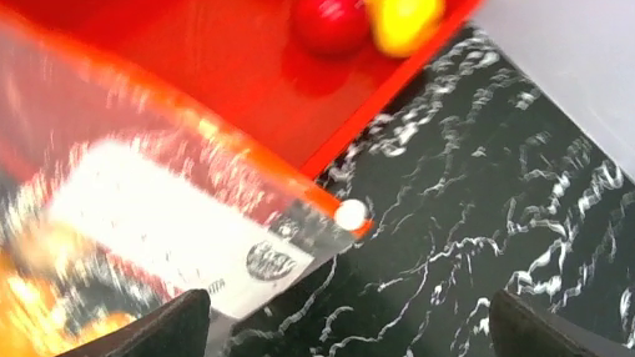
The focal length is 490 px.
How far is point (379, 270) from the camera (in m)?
0.458
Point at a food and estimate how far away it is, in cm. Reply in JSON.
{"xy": [328, 14], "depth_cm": 45.0}
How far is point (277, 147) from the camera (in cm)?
46.3
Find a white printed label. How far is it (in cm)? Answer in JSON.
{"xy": [120, 199], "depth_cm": 26.7}
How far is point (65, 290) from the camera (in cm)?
26.9
